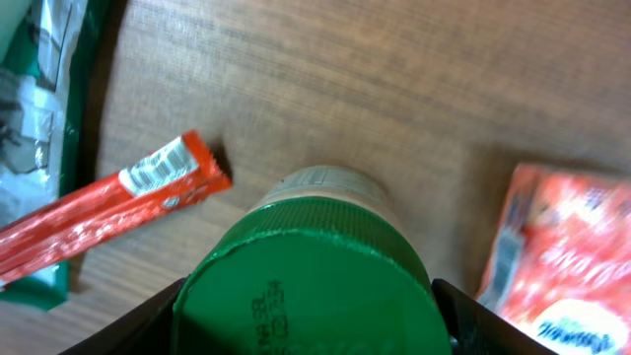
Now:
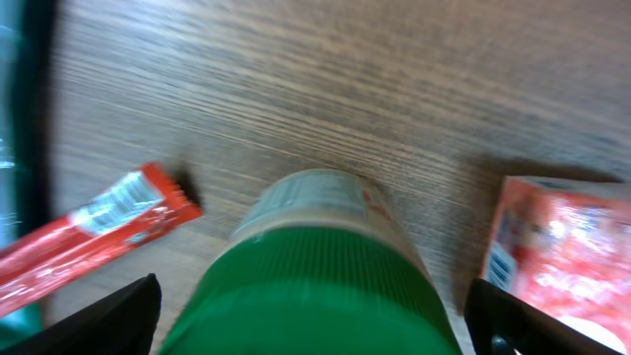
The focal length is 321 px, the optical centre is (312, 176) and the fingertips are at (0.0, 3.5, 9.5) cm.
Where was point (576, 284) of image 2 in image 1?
[578, 263]
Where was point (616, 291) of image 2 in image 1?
[617, 272]
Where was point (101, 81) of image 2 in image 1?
[155, 59]
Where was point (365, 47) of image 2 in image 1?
[392, 40]
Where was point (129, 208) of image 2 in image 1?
[167, 172]
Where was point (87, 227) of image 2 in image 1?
[128, 187]
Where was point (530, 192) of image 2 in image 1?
[539, 174]
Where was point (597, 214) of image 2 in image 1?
[600, 195]
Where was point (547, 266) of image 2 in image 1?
[551, 244]
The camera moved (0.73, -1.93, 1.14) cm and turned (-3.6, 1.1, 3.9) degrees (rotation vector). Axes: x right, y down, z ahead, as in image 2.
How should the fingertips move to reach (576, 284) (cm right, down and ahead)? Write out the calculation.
Same point in image 1: (578, 263)
Lens distortion: small
With the camera's turn undone = (578, 263) rotated by (3.6, -1.1, -3.9) degrees = (569, 223)
Disparity in y = 223 - 284 = -61 px
Pixels from centre = 223 - 176 = 47 px
Depth = (focal length · move down - pixels from centre · move ahead) / disparity = (321 · (-1.93) - 47 · 1.14) / (-61) = (-619.53 - 53.58) / (-61) = -673.11 / (-61) = 11.0 cm
Right of the camera ≈ 9.2 cm
Down from the camera ≈ 3.7 cm
From the fingertips = (right, down, depth) - fingertips = (9.2, 3.7, 11.0) - (0.0, 3.5, 9.5) = (9.2, 0.2, 1.5) cm
Is that point where the fingertips would close? no
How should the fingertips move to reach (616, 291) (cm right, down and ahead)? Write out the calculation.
Same point in image 1: (617, 272)
Lens distortion: small
With the camera's turn undone = (617, 272) rotated by (3.6, -1.1, -3.9) degrees = (606, 229)
Disparity in y = 229 - 291 = -62 px
Pixels from centre = 229 - 176 = 53 px
Depth = (focal length · move down - pixels from centre · move ahead) / disparity = (321 · (-1.93) - 53 · 1.14) / (-62) = (-619.53 - 60.42) / (-62) = -679.95 / (-62) = 11.0 cm
Right of the camera ≈ 10.6 cm
Down from the camera ≈ 4.0 cm
From the fingertips = (right, down, depth) - fingertips = (10.6, 4.0, 11.0) - (0.0, 3.5, 9.5) = (10.6, 0.5, 1.5) cm
Is that point where the fingertips would close? no
